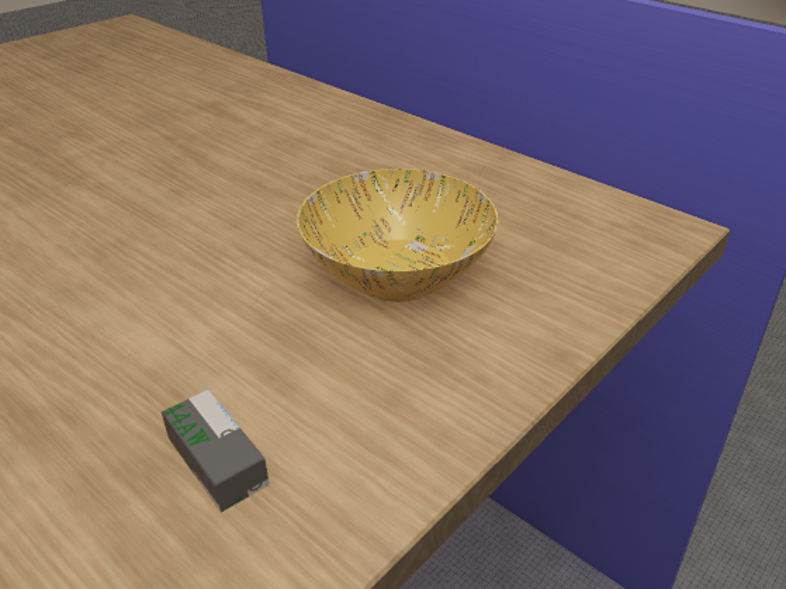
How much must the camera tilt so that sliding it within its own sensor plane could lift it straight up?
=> 37°
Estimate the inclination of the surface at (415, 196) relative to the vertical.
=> 32°
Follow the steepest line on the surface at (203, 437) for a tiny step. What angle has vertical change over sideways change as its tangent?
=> 0°
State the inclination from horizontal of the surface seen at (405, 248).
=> 0°
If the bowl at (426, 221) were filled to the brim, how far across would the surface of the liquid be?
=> 14.8 centimeters
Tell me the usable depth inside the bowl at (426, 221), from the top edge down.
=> 4.9 centimeters
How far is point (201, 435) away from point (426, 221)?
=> 27.4 centimeters
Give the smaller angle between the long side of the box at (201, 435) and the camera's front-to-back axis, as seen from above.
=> 37°
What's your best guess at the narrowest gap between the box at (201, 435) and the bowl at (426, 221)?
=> 12.0 centimeters
